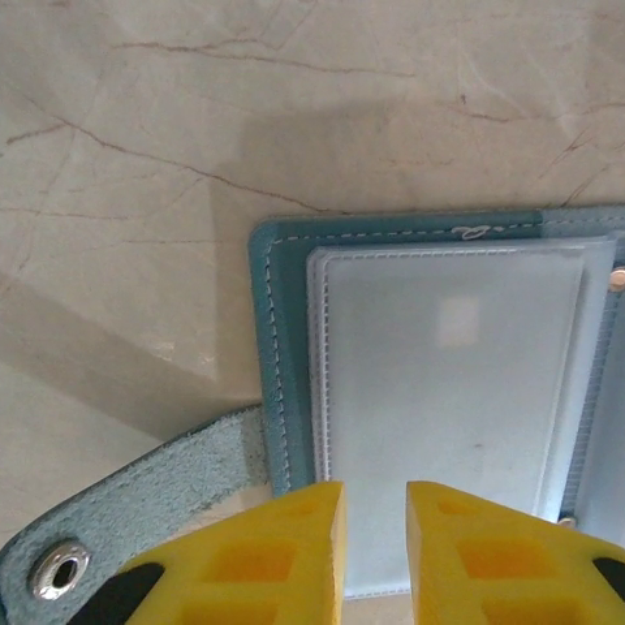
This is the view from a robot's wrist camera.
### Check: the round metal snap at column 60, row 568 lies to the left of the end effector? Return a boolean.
true

